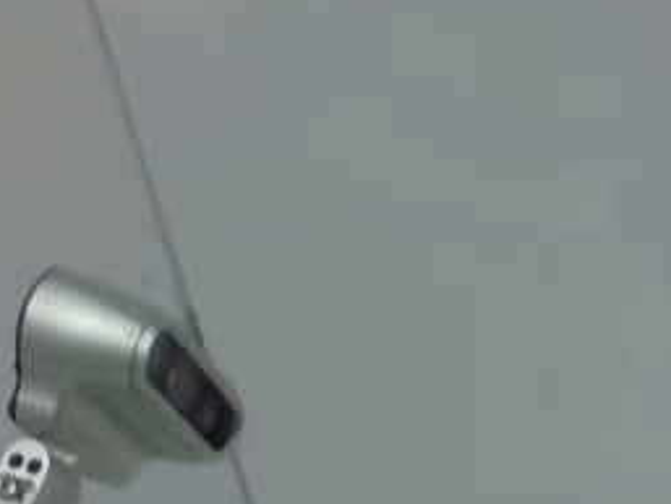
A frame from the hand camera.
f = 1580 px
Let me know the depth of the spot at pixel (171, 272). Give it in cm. about 77.0 centimetres
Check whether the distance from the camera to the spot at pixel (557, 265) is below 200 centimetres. yes
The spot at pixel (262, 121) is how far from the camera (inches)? about 30.7 inches
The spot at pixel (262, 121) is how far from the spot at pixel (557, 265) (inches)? about 6.8 inches
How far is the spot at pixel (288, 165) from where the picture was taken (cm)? about 78.3 centimetres
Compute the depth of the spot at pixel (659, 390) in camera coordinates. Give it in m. about 0.845 metres
